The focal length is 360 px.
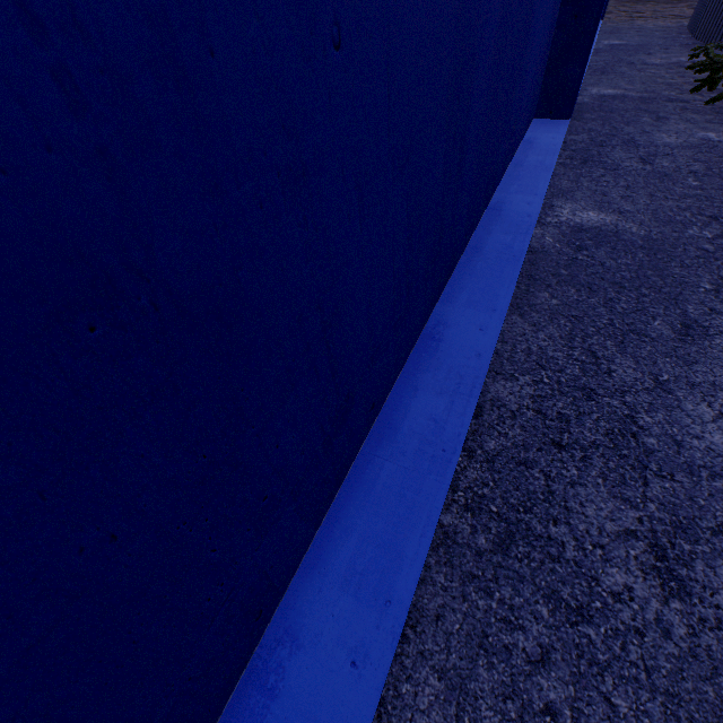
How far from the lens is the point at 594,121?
5309 millimetres

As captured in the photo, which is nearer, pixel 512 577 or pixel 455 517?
pixel 512 577

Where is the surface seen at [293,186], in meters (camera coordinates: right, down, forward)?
(-0.16, -0.42, 0.86)

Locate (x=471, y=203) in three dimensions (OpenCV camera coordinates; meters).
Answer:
(0.89, -1.27, 2.92)

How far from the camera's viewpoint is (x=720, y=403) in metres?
2.05

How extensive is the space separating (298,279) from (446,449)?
134 centimetres

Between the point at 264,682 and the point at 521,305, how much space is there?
2.66 meters

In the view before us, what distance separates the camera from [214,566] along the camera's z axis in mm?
1006

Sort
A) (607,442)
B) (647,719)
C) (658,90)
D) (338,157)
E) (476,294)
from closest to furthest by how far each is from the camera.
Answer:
(338,157) → (647,719) → (607,442) → (476,294) → (658,90)

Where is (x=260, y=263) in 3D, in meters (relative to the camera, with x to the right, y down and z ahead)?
(-0.23, -0.23, 0.83)

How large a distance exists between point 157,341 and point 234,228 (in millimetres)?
272

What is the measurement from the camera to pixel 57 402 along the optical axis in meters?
0.52

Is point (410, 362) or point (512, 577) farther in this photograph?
point (410, 362)

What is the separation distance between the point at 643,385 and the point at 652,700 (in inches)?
60.4

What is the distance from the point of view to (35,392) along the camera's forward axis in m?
0.49

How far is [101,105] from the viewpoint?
47 centimetres

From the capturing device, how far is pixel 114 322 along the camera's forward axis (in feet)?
1.86

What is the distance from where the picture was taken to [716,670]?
1325mm

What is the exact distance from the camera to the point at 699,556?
1568mm

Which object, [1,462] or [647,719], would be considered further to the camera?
[647,719]

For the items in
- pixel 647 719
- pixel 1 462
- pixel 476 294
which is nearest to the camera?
pixel 1 462

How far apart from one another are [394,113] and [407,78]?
138 millimetres

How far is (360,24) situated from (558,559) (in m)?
2.07
